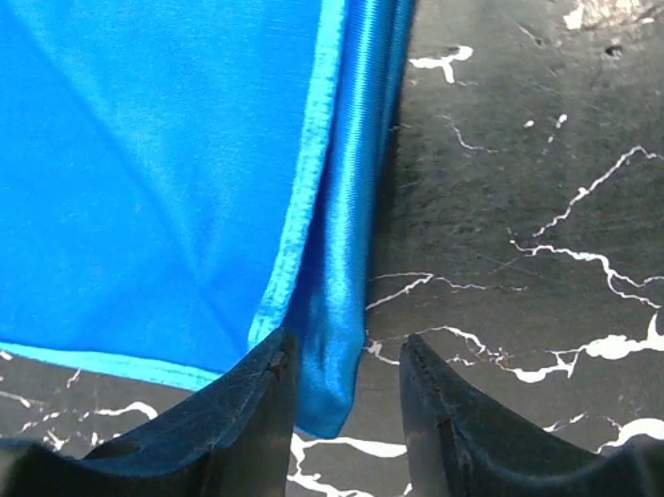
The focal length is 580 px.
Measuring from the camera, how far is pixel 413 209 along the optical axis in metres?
0.17

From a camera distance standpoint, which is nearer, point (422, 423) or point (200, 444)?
point (200, 444)

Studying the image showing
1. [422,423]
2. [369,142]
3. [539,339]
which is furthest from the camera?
[539,339]

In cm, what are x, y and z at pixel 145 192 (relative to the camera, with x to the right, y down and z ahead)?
(-5.8, -1.8, 18.4)

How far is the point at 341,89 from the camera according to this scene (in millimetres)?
153

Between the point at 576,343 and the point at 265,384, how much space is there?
11.6 cm

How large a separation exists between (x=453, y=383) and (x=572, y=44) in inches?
3.89

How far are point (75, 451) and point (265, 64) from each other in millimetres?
175

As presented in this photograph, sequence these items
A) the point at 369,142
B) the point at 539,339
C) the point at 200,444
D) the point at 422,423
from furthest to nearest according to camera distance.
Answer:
the point at 539,339
the point at 369,142
the point at 422,423
the point at 200,444

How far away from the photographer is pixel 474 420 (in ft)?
0.28

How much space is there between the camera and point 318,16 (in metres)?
0.15

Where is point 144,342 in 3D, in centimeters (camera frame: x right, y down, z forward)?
(-6.5, 3.3, 20.1)

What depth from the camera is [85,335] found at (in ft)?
0.68

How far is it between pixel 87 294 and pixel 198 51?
9.3 centimetres

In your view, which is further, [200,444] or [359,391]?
[359,391]

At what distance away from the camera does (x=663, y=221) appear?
159mm

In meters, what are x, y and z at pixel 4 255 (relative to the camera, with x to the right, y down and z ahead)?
(-0.114, 0.003, 0.204)

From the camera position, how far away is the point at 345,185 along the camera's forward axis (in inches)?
6.31

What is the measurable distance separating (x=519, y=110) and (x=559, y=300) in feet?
0.19

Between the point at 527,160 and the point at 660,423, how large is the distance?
99mm

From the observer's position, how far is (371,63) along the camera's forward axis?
0.15 metres

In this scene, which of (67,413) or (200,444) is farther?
(67,413)

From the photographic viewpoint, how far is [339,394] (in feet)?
0.60
